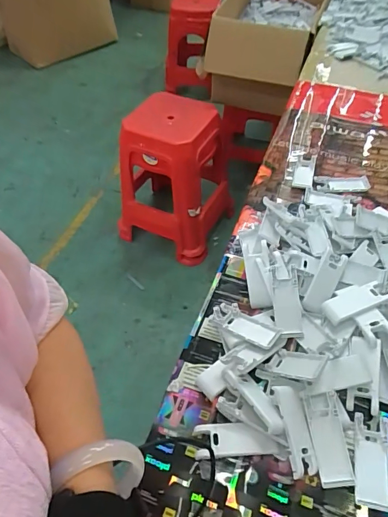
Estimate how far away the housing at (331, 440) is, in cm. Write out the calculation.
Endpoints: (318, 394), (340, 487)
Real span: about 11.6 cm
Span in the image = sqrt((340 - 318)^2 + (487 - 394)^2) = 96 px
Focal length: about 400 px
Depth = focal length * real span / span in the image = 400 * 11.6 / 96 = 48.3 cm
